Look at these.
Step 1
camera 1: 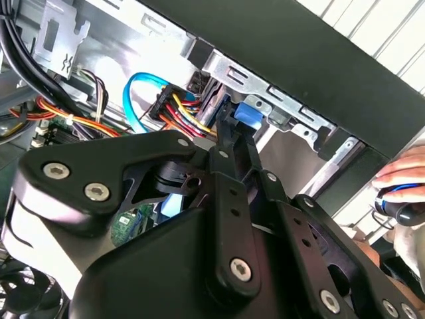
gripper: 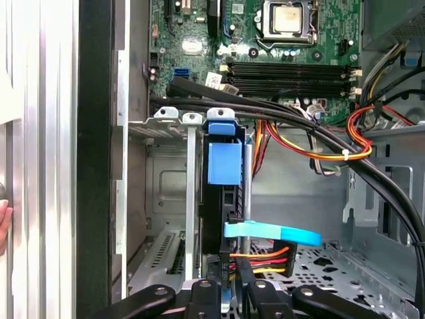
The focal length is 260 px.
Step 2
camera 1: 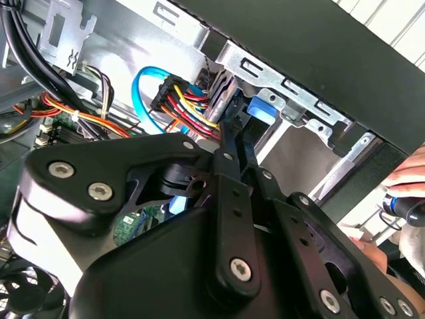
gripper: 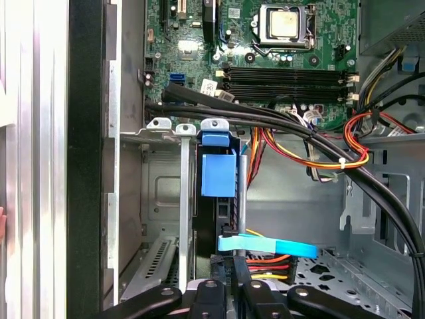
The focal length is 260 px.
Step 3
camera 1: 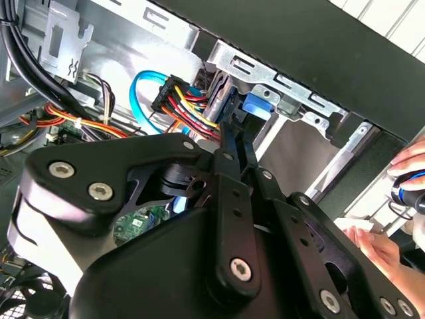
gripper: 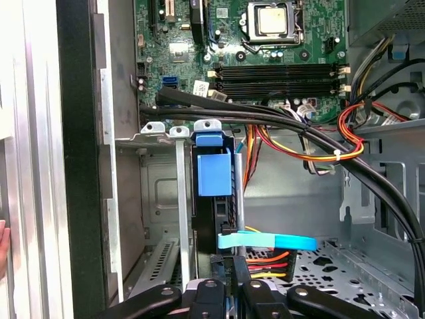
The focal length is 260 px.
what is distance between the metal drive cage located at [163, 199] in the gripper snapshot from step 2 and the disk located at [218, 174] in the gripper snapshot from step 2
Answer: 0.171 m
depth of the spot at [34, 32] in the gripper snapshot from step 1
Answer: 0.315 m
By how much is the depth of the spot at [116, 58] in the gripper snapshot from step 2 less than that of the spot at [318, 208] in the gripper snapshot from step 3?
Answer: 0.179 m
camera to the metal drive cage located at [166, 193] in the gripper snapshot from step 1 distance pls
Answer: 0.321 m
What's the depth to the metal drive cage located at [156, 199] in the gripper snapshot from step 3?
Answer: 0.320 m
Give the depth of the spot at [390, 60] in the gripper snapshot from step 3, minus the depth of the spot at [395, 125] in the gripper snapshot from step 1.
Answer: 0.047 m
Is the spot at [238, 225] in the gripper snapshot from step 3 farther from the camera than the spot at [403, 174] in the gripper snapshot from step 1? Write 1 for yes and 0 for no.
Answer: 0
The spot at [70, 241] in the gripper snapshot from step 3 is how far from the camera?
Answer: 0.148 m
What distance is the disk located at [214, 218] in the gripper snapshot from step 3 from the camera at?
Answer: 0.172 m
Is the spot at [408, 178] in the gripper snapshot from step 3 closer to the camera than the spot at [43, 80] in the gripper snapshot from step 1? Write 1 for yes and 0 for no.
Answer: 1
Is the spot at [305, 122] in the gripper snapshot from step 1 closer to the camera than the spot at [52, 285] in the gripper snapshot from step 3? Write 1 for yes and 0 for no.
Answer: 1
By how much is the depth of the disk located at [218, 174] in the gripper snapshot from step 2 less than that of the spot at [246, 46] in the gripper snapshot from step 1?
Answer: 0.143 m
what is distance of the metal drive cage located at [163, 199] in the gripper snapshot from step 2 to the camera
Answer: 0.318 m
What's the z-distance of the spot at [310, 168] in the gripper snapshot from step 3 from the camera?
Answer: 0.272 m
